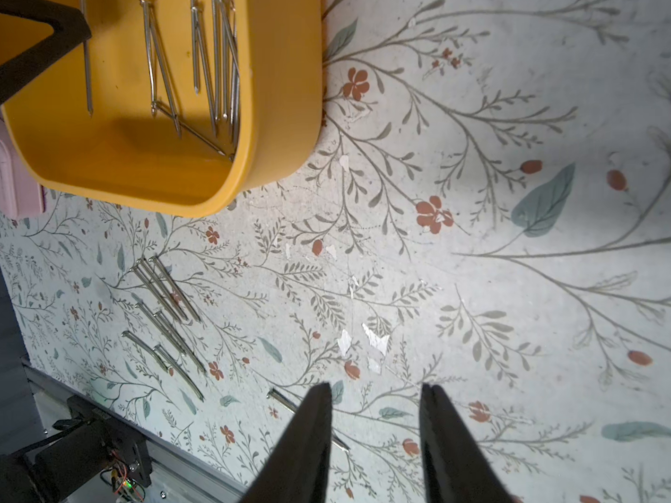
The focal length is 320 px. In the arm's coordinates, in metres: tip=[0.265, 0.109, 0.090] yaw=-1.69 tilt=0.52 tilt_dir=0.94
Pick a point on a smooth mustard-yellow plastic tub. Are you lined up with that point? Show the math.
Smooth mustard-yellow plastic tub: pixel (116, 156)
Where the gripper would land: (454, 289)
Error right in the picture ≈ -0.279 m
Error up in the picture ≈ 0.059 m
Picture right, in the arm's axes = (cos(yaw), sin(yaw)) = (cos(-1.69), sin(-1.69)) = (-0.119, -0.993)
Picture up, in the arm's axes = (-sin(yaw), cos(yaw)) = (0.993, -0.119)
Move = error right × picture right + error up × picture up = -0.279 × (-0.119, -0.993) + 0.059 × (0.993, -0.119) = (0.092, 0.270) m
Goal = tip + move = (0.265, 0.109) + (0.092, 0.270) = (0.357, 0.379) m
Length of the move = √(0.092² + 0.270²) = 0.285 m
Lined up (within 0.02 m)? 0.285 ≥ 0.02, so no
